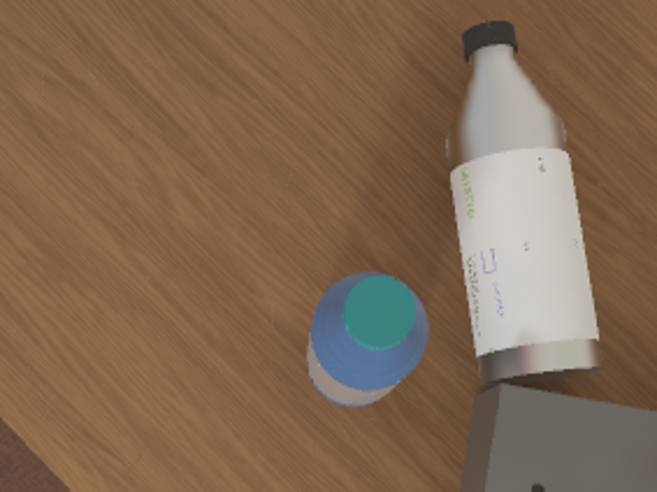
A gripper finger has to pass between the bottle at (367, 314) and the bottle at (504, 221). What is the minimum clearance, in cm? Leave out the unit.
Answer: 3.7
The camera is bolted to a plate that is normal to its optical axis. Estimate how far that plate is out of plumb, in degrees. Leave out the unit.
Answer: 77
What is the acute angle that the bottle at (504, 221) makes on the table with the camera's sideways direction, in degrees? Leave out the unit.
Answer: 83
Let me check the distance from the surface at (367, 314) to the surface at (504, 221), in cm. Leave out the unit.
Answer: 15.2
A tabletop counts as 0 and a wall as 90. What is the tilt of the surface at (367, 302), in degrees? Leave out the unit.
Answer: 0
